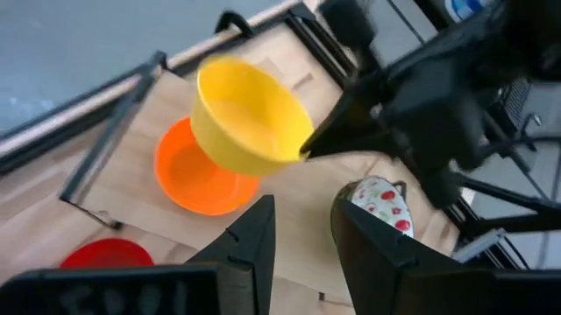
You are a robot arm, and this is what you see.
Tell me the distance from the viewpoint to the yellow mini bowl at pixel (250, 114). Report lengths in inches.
11.8 inches
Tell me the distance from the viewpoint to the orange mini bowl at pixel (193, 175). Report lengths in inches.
13.0 inches
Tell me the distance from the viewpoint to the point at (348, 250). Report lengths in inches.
3.5 inches
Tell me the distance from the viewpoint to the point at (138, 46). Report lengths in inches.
56.0 inches
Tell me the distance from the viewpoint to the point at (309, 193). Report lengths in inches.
16.9 inches
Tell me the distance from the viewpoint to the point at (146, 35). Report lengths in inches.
57.5 inches
